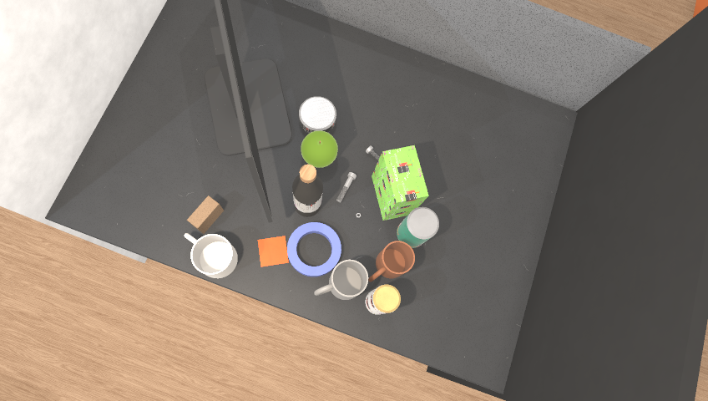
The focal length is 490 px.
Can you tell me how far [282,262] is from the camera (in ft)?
3.48

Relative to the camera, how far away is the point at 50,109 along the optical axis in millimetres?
929

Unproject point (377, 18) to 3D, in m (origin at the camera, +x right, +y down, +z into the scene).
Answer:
(0.057, -0.436, 1.188)

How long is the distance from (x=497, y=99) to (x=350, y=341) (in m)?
0.95

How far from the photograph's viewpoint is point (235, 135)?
111.3 centimetres

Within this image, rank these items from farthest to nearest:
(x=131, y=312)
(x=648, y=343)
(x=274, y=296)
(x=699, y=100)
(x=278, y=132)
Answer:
(x=131, y=312)
(x=278, y=132)
(x=274, y=296)
(x=699, y=100)
(x=648, y=343)

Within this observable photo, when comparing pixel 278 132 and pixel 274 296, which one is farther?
pixel 278 132

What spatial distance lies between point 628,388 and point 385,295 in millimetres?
415

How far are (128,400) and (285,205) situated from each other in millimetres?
981

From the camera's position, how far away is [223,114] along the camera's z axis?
1.12m

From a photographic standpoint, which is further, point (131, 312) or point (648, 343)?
point (131, 312)

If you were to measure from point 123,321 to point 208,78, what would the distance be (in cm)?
94.8

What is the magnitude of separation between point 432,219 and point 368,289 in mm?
213

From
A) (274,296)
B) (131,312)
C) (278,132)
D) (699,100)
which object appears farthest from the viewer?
(131,312)

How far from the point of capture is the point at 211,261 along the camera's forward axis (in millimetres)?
1045

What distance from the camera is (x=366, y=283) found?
0.96m

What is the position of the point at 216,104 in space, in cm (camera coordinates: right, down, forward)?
(-31.3, -22.0, 112.7)

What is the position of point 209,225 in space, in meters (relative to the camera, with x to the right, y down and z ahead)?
(-0.308, 0.053, 1.057)

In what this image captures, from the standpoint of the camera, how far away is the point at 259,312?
168.9 centimetres

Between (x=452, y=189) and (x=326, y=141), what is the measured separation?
1.033 feet

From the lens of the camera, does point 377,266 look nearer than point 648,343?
No

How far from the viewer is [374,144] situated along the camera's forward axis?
45.24 inches

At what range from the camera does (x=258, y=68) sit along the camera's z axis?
115.8cm
